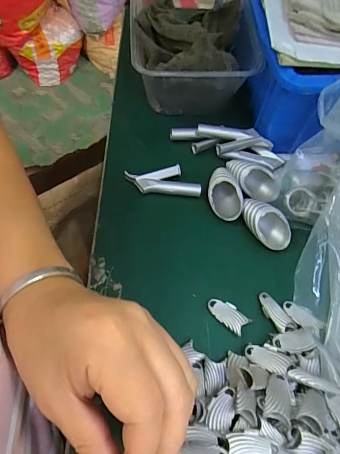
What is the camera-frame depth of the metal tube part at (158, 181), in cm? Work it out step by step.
Edge pixels: (126, 179), (200, 184)
True span across the line of sight ≈ 6.3 cm
Span in pixels = √((200 − 126)² + (184 − 179)²) = 74 px
Focal length ≈ 360 px
Depth = focal length × true span ÷ span in pixels = 360 × 6.3 ÷ 74 = 30.6 cm
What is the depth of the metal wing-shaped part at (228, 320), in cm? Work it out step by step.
Edge pixels: (208, 300), (242, 328)
True span across the line of sight ≈ 3.1 cm
Span in pixels = √((242 − 208)² + (328 − 300)²) = 44 px
Depth = focal length × true span ÷ span in pixels = 360 × 3.1 ÷ 44 = 25.4 cm
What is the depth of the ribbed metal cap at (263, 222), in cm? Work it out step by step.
Edge pixels: (244, 201), (288, 245)
True span across the line of sight ≈ 4.8 cm
Span in pixels = √((288 − 244)² + (245 − 201)²) = 62 px
Depth = focal length × true span ÷ span in pixels = 360 × 4.8 ÷ 62 = 27.9 cm
